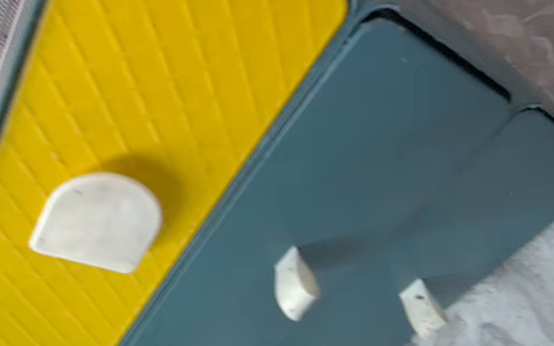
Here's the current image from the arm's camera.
**Question:** what's the real distance the spot at pixel (123, 73) to the spot at pixel (51, 252)
1: 0.099 meters
2: 0.058 meters
3: 0.034 meters
**Answer:** 2

**Question:** Can you tell how far the spot at pixel (284, 337) is from the camera?
1: 0.228 meters
2: 0.370 meters
**Answer:** 1

**Question:** Give the 3D distance separating the spot at pixel (10, 306) and the spot at pixel (284, 337).
1: 0.121 meters
2: 0.066 meters
**Answer:** 1

**Question:** What's the depth of the spot at pixel (517, 56) in this frame?
1: 0.073 meters
2: 0.260 meters
3: 0.489 meters
4: 0.138 meters
**Answer:** 2

**Question:** If I drew a straight line from the spot at pixel (517, 56) to the spot at pixel (256, 236), how long would it be?
1: 0.048 meters
2: 0.094 meters
3: 0.183 meters
**Answer:** 3

